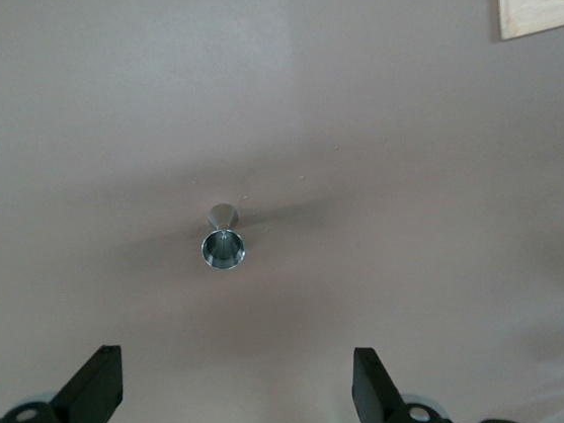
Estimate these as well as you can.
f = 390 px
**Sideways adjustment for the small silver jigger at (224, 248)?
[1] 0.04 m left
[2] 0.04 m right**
1

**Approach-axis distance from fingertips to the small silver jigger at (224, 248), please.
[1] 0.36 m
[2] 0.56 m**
1

